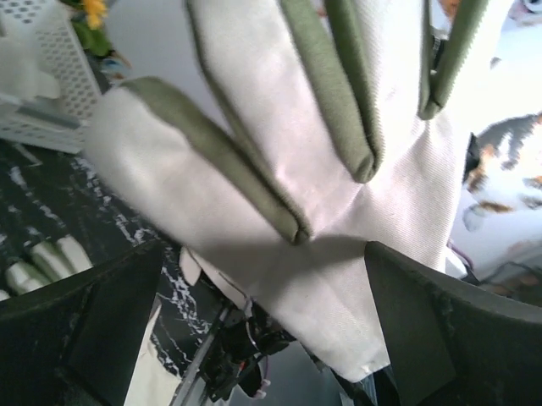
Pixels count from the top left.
> Which way should I jog the tool to line it up with the glove at (340,154), left or right?
Right.
> Along the gripper's forward direction, how far do the fingertips have left to the glove at (340,154)?
1.1cm.
